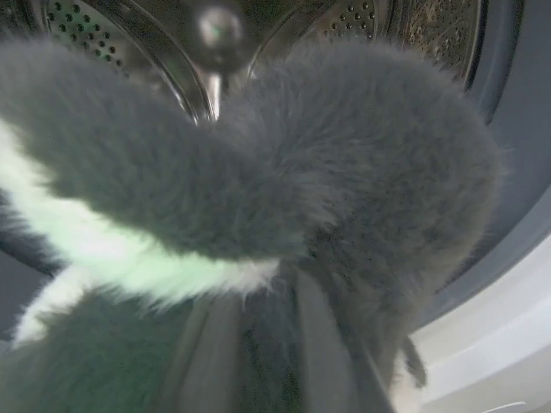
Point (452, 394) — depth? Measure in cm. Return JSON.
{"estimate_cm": 21.2}
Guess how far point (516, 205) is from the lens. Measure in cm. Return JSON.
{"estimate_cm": 14.1}
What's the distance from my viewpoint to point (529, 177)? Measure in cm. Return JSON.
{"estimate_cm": 13.5}
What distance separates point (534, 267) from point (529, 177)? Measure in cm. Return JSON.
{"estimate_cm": 5.8}
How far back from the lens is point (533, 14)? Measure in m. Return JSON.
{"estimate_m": 0.117}
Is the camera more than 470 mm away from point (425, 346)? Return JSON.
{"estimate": false}
